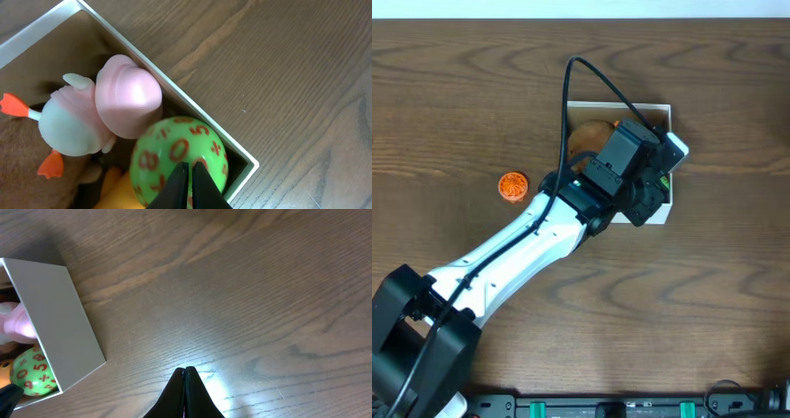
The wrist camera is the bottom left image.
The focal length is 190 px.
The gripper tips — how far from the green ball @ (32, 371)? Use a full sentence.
The green ball @ (32, 371) lies roughly 252 millimeters from the fingertips.
